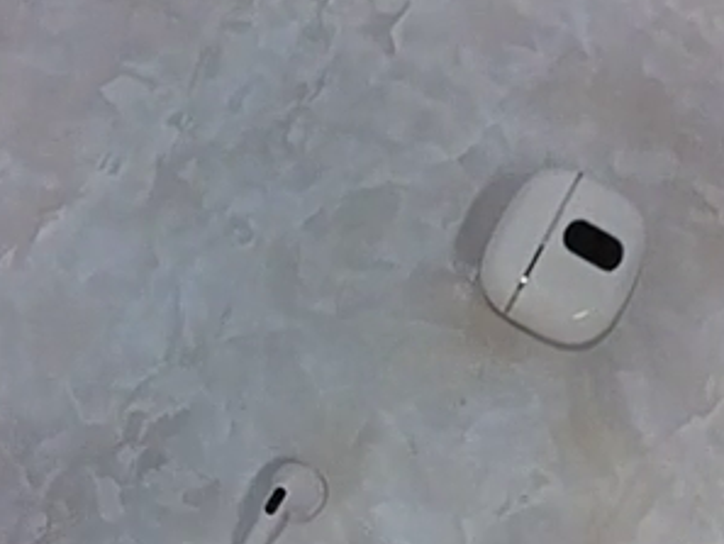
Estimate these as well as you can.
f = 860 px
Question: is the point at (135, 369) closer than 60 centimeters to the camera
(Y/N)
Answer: Y.

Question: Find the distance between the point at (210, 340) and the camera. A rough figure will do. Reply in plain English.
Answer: Roughly 26 centimeters.

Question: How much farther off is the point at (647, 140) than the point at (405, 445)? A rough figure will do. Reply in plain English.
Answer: Estimated 5 centimeters.

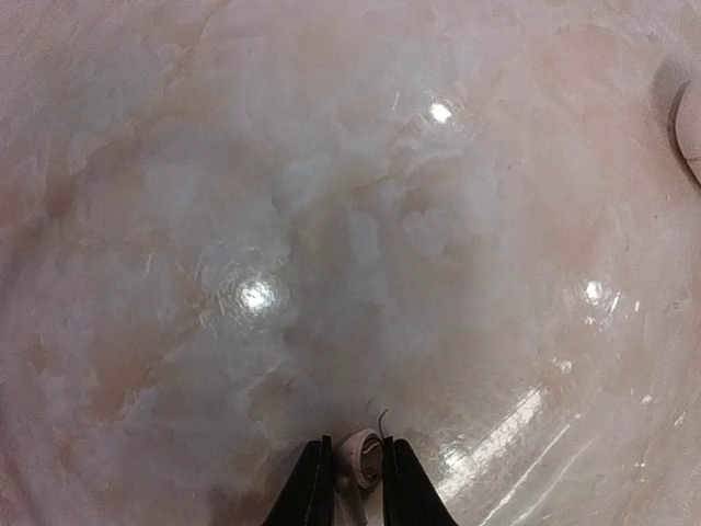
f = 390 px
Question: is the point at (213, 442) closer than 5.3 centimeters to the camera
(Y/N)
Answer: N.

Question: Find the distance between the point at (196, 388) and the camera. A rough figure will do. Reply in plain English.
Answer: Roughly 10 centimeters.

